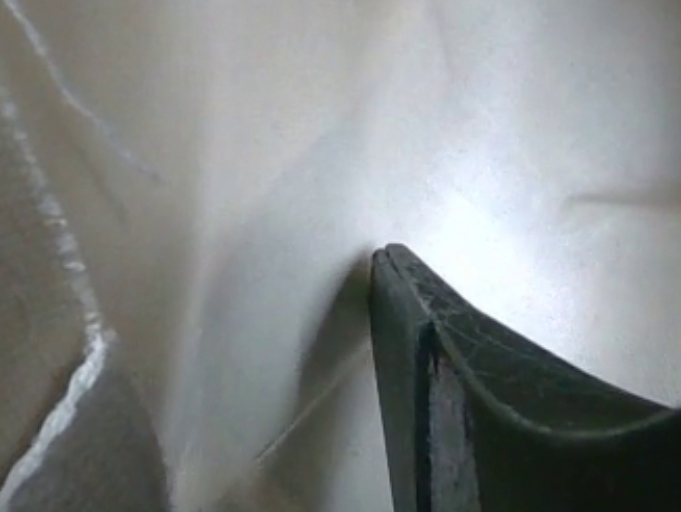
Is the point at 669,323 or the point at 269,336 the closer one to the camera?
the point at 269,336

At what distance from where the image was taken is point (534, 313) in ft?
0.602

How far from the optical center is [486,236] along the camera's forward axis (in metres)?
0.182

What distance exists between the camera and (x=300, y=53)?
166mm

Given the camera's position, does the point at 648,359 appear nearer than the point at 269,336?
No

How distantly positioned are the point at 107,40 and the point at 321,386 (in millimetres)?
81

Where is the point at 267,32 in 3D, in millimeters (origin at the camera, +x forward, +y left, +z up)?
(163, 15, 46)

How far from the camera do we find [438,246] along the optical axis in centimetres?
17.8

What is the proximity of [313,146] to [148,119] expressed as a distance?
0.034m

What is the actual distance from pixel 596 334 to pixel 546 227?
0.084ft

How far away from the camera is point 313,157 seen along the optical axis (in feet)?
0.550

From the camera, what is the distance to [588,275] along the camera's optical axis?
0.188 m

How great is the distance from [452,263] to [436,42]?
0.156 ft

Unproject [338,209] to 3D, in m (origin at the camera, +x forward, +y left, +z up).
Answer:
(0.170, 0.001, 0.010)

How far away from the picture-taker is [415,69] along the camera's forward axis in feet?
0.568

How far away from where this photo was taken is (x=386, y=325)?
10.3 centimetres

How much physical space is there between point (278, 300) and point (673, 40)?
0.111 meters

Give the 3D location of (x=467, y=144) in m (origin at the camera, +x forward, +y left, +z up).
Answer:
(0.179, -0.027, 0.024)

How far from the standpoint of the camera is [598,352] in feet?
0.614

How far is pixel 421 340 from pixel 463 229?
85mm

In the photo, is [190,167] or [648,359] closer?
[190,167]
